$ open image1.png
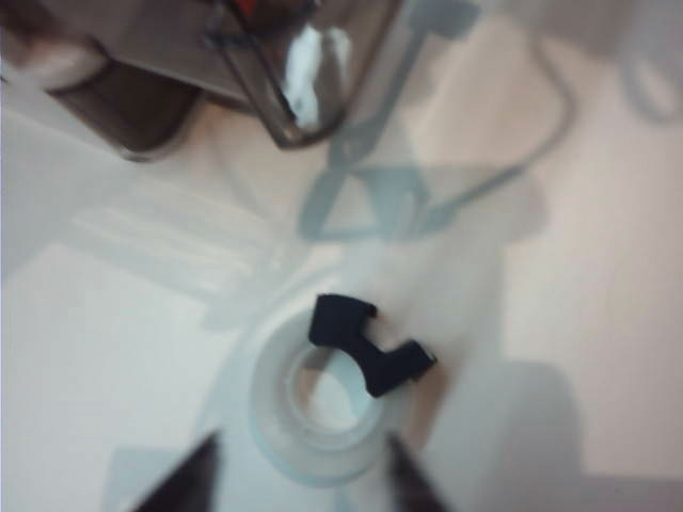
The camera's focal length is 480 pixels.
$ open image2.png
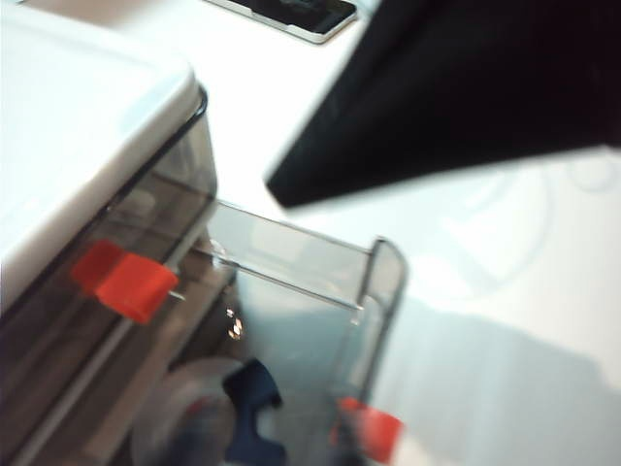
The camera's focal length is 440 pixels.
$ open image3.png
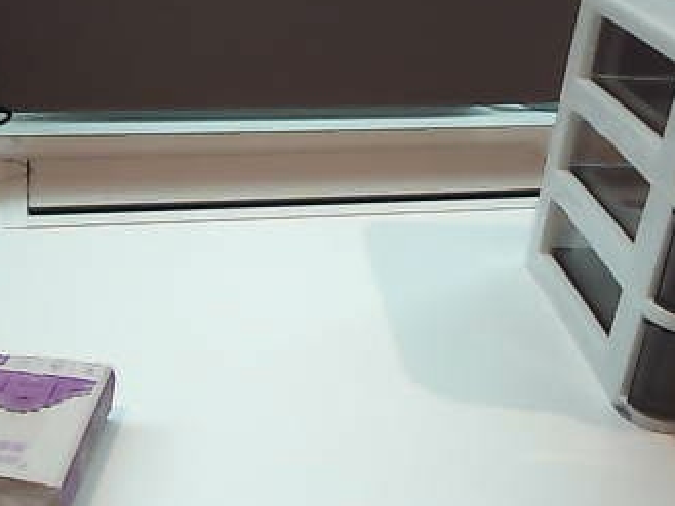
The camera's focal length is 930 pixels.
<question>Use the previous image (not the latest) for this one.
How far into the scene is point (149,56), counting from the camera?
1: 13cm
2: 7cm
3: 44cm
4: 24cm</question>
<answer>1</answer>
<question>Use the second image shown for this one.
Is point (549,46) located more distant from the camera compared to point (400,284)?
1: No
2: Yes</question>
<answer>1</answer>
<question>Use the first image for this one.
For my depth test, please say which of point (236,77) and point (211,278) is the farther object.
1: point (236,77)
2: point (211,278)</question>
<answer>2</answer>
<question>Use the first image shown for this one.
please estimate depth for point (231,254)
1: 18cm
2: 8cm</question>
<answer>1</answer>
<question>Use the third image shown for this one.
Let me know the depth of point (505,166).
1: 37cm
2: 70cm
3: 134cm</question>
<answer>2</answer>
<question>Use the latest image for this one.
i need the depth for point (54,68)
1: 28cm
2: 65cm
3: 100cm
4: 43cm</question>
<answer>2</answer>
